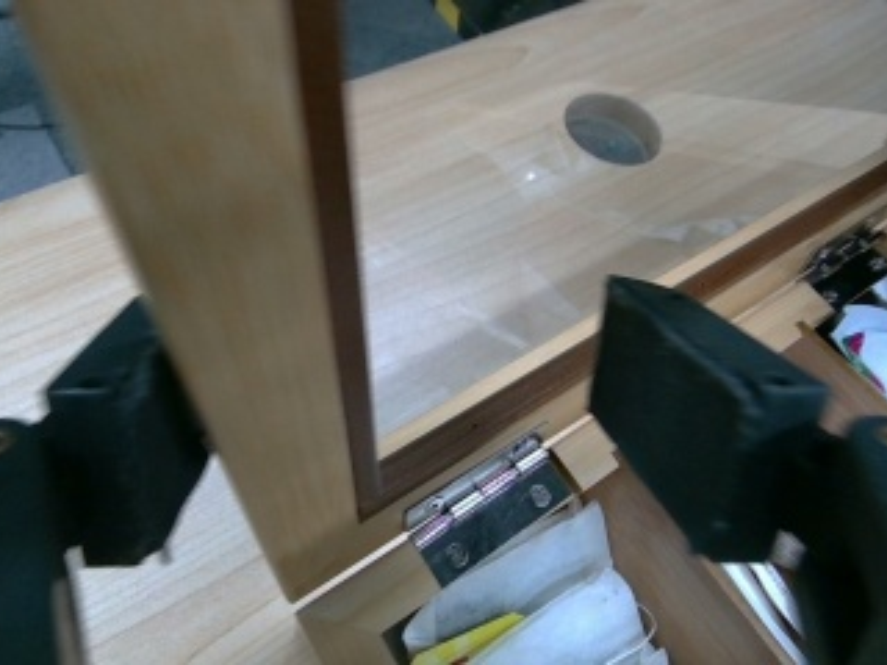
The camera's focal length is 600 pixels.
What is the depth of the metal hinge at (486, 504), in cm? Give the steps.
True span ≈ 1.7 cm
Edges: (466, 475), (509, 539)
Span in pixels = √((509 - 466)² + (539 - 475)²) = 77 px
Depth = focal length × true span / span in pixels = 600 × 1.7 / 77 = 13.2 cm
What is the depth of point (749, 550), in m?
0.069
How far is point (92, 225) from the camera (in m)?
0.242
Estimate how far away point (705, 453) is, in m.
0.069
